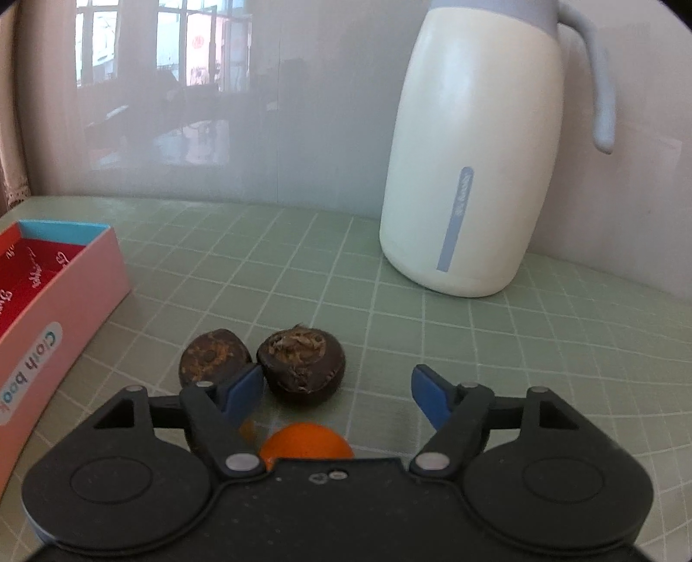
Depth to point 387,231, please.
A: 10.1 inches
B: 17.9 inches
A
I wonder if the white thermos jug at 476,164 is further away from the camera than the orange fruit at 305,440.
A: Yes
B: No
A
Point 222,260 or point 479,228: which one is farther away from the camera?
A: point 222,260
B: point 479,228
A
